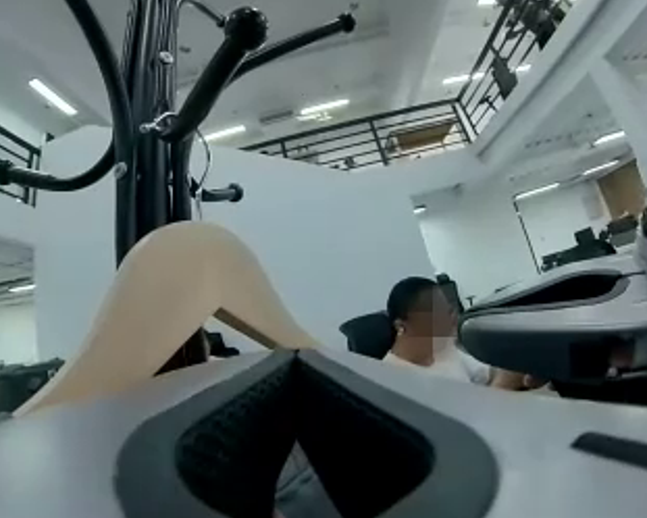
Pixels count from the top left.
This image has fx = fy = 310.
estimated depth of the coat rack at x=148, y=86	0.19 m.
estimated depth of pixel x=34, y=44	2.52 m.
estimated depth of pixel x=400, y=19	4.10 m.
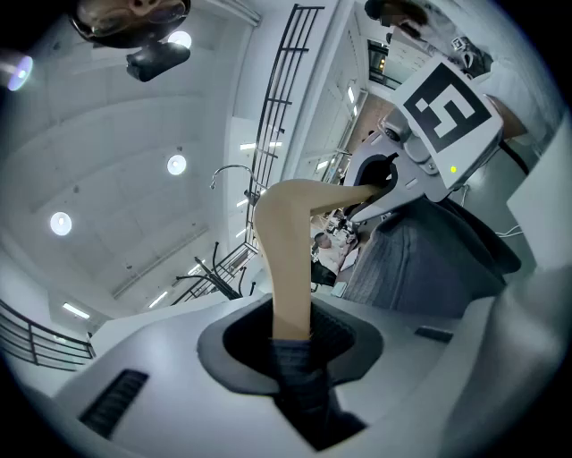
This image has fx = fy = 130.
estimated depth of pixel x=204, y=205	4.73 m.
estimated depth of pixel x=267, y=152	3.48 m.
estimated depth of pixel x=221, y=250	6.10 m.
